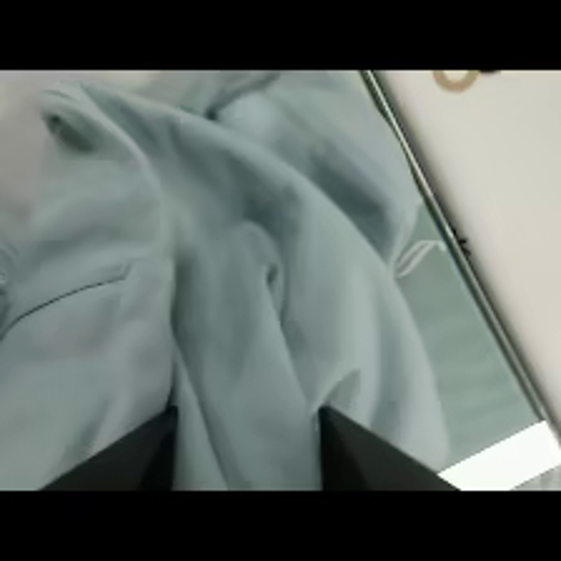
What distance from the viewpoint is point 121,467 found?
142 mm

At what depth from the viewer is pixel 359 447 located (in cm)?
15.9

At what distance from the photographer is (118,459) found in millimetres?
147
